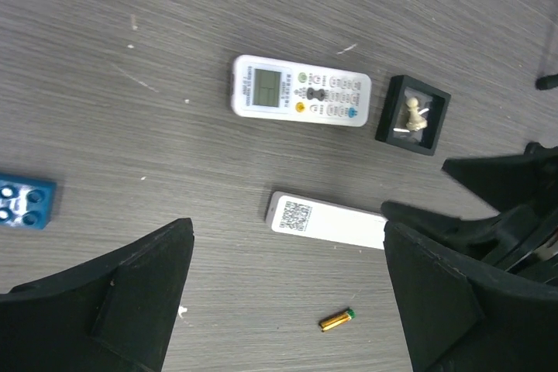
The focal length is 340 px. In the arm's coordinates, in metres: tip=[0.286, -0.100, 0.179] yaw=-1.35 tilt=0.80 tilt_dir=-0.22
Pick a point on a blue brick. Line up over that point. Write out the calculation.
Blue brick: pixel (9, 201)
Where the gripper would land: (214, 178)
Offset right in the picture ≈ -0.143 m
Offset up in the picture ≈ -0.006 m
Picture right, in the arm's axes = (cos(yaw), sin(yaw)) = (cos(-1.35), sin(-1.35)) = (0.219, -0.976)
Picture up, in the arm's axes = (-sin(yaw), cos(yaw)) = (0.976, 0.219)
Move = offset right * picture right + offset up * picture up = -0.143 * (0.219, -0.976) + (-0.006) * (0.976, 0.219) = (-0.037, 0.138) m
Target = tip + move = (0.286, -0.100) + (-0.037, 0.138) = (0.249, 0.038) m
Length of the move = sqrt((-0.037)^2 + 0.138^2) = 0.143 m
Already lined up (within 0.02 m)? 0.143 >= 0.02, so no
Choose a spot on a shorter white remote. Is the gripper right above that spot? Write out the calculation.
Shorter white remote: pixel (306, 217)
Where the gripper would land: (214, 178)
Offset right in the picture ≈ 0.081 m
Offset up in the picture ≈ -0.039 m
Picture right, in the arm's axes = (cos(yaw), sin(yaw)) = (cos(-1.35), sin(-1.35)) = (0.219, -0.976)
Picture up, in the arm's axes = (-sin(yaw), cos(yaw)) = (0.976, 0.219)
Move = offset right * picture right + offset up * picture up = 0.081 * (0.219, -0.976) + (-0.039) * (0.976, 0.219) = (-0.020, -0.088) m
Target = tip + move = (0.286, -0.100) + (-0.020, -0.088) = (0.266, -0.188) m
Length of the move = sqrt((-0.020)^2 + (-0.088)^2) = 0.090 m
Lined up (within 0.02 m)? 0.090 >= 0.02, so no
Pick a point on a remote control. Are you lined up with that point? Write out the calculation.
Remote control: pixel (283, 91)
Where the gripper would land: (214, 178)
Offset right in the picture ≈ 0.056 m
Offset up in the picture ≈ 0.076 m
Picture right, in the arm's axes = (cos(yaw), sin(yaw)) = (cos(-1.35), sin(-1.35)) = (0.219, -0.976)
Picture up, in the arm's axes = (-sin(yaw), cos(yaw)) = (0.976, 0.219)
Move = offset right * picture right + offset up * picture up = 0.056 * (0.219, -0.976) + 0.076 * (0.976, 0.219) = (0.086, -0.038) m
Target = tip + move = (0.286, -0.100) + (0.086, -0.038) = (0.372, -0.138) m
Length of the move = sqrt(0.086^2 + (-0.038)^2) = 0.094 m
Lined up (within 0.02 m)? 0.094 >= 0.02, so no
